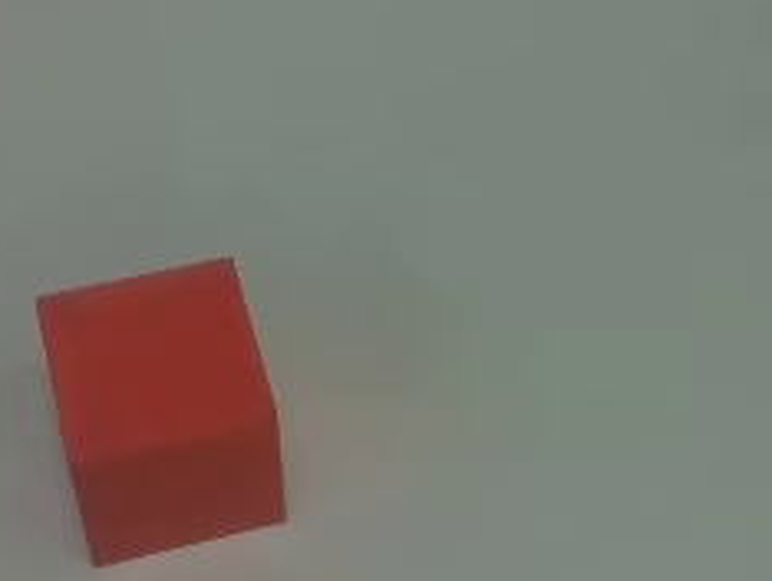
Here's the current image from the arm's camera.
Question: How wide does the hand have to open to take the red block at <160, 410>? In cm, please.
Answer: roughly 4.0 cm

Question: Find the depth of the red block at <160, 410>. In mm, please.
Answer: roughly 379 mm

